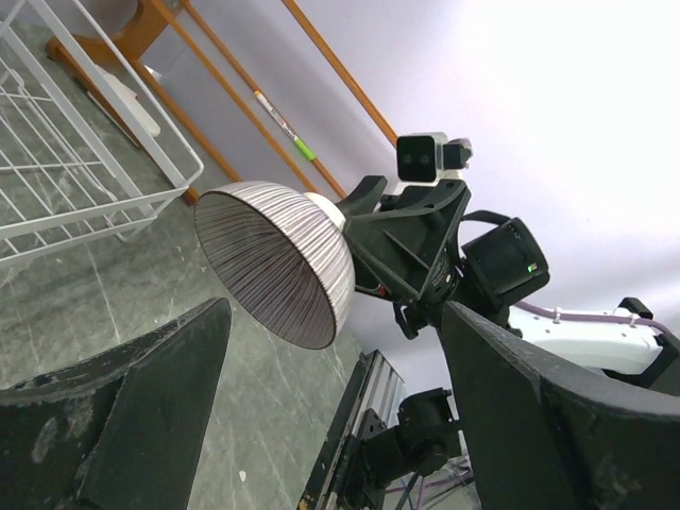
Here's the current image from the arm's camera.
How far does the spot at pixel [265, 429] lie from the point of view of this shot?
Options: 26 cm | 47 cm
47 cm
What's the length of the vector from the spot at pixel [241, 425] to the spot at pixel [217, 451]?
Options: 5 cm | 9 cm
5 cm
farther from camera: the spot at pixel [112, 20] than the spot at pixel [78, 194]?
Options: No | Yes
Yes
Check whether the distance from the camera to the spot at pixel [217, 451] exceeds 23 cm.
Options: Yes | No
Yes
